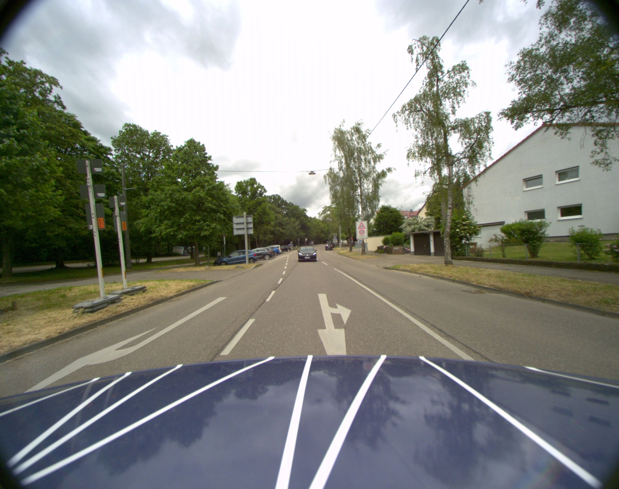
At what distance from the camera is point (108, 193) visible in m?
19.4

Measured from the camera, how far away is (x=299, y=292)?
26.0ft

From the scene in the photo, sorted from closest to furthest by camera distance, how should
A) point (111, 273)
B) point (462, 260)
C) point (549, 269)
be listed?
point (549, 269)
point (462, 260)
point (111, 273)

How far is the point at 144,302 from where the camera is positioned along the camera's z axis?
646 cm

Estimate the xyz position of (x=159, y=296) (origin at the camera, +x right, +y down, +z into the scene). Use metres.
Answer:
(-4.95, 1.62, 7.12)

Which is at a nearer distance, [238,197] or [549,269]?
[549,269]

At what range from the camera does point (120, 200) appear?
6.49m

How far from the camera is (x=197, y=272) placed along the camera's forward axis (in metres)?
15.8

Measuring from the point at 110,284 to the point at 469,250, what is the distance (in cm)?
2178

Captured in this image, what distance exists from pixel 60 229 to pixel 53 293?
264 inches

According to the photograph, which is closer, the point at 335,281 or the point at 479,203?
the point at 335,281

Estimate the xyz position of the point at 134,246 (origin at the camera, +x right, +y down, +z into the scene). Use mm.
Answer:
(-17302, -57, 21342)

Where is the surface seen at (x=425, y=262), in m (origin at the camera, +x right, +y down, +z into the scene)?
(8.51, 1.12, 16.15)

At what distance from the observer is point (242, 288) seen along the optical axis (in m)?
9.25

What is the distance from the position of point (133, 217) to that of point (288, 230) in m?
38.2

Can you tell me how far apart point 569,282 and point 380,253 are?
21500 millimetres

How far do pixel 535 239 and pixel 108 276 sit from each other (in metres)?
26.3

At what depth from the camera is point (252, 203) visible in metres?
34.8

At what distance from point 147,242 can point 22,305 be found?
61.6ft

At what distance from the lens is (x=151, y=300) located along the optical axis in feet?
21.9

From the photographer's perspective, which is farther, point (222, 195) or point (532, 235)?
point (222, 195)

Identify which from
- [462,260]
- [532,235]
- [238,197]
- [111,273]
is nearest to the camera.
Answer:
[532,235]

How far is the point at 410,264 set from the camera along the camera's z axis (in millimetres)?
15817
